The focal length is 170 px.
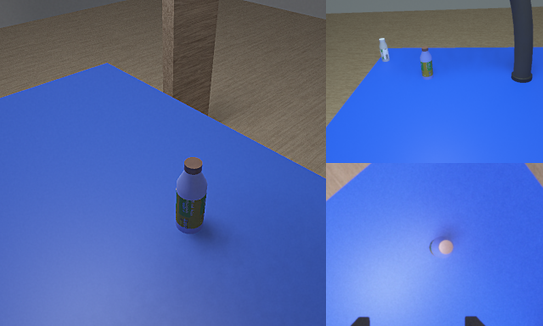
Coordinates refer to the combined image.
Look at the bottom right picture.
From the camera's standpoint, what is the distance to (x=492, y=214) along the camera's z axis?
21.55 inches

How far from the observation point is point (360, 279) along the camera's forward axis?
504 mm

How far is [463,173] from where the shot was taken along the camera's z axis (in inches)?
21.34

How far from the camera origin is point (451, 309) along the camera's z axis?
52.9 centimetres

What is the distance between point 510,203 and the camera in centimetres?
55.3

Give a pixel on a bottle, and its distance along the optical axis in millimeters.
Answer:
[443,247], 378 millimeters

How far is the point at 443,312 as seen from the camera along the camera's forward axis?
526 mm

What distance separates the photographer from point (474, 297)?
0.537 metres

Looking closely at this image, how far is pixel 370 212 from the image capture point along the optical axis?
1.683ft

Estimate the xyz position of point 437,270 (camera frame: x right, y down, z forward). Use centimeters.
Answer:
(0.7, 7.9, 52.8)

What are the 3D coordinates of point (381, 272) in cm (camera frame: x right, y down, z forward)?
(-16.3, 8.6, 51.1)
